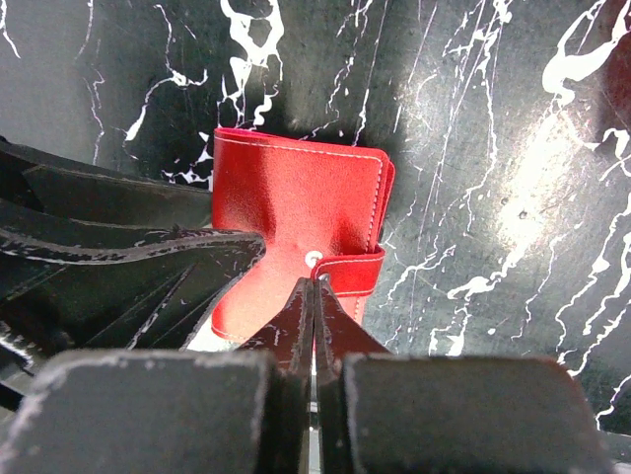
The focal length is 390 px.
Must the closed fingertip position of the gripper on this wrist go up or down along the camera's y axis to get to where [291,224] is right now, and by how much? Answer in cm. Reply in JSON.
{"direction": "up", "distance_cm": 2.7}

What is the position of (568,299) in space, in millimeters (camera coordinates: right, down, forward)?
(125, 29, 192)

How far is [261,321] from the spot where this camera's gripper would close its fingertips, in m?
0.05

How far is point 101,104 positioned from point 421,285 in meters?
0.17

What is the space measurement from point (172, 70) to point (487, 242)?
16.2 centimetres

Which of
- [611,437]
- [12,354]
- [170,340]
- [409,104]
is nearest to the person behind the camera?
[12,354]

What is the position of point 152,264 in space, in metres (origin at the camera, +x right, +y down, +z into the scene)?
(-0.053, 0.007, 0.123)

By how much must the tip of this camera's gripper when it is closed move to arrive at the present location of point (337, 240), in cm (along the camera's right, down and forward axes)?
(1.0, -2.0, 2.0)

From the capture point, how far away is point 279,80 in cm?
16.2

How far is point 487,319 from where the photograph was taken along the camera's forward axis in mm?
201

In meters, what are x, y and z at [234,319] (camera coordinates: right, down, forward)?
(-0.043, 0.039, 0.193)

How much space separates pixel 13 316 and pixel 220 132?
0.10 meters

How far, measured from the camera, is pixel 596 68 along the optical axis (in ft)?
0.49

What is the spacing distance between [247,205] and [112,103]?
0.08 metres

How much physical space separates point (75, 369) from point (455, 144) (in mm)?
164

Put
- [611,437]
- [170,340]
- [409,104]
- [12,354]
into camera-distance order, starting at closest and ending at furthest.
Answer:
1. [12,354]
2. [170,340]
3. [409,104]
4. [611,437]

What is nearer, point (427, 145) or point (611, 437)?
point (427, 145)

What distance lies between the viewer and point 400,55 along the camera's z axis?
15.4 cm

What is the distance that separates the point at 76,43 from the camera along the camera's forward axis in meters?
0.16

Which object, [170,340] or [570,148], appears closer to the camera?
[170,340]

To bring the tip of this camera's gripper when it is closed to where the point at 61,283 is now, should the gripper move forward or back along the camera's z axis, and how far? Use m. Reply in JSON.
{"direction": "back", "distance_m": 0.046}

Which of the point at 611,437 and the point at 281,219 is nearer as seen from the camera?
the point at 281,219

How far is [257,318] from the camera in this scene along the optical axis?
190mm

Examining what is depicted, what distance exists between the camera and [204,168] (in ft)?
0.59

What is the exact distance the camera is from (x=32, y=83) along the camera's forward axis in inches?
6.74

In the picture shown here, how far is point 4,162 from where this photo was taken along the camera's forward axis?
116 mm

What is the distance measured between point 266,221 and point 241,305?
0.154ft
